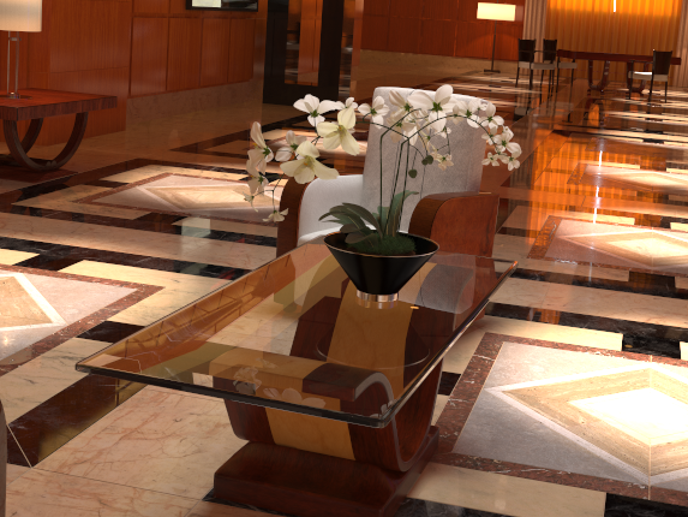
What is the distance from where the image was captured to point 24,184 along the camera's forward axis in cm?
703

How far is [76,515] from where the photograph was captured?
2.80m

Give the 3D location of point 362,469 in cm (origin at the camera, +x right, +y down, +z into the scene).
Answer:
(5, 55, 289)

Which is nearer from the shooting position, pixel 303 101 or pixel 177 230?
pixel 303 101

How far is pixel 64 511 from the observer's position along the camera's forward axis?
2811 mm

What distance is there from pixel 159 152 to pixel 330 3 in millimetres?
4716

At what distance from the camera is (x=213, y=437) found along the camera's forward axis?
3306 mm

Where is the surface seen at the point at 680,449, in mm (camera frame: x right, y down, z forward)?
(1062, 597, 3414)

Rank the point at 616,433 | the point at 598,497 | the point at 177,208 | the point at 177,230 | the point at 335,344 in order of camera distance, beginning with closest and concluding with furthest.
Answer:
the point at 335,344, the point at 598,497, the point at 616,433, the point at 177,230, the point at 177,208

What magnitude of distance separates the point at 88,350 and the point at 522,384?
159 centimetres

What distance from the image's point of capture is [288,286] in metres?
3.14

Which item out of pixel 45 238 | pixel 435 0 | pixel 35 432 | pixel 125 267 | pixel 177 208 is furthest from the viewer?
pixel 435 0

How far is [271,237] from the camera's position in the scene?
19.6 ft

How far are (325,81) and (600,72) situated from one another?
1187 cm

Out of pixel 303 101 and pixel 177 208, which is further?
pixel 177 208

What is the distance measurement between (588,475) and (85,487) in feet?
4.68

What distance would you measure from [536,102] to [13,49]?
9314mm

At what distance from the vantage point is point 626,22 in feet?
74.1

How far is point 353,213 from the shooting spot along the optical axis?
3138 mm

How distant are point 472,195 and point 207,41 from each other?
26.4 feet

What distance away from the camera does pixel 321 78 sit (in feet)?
42.5

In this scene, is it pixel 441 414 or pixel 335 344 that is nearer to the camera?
pixel 335 344

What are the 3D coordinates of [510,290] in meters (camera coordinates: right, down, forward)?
(0.81, 0.15, 5.17)
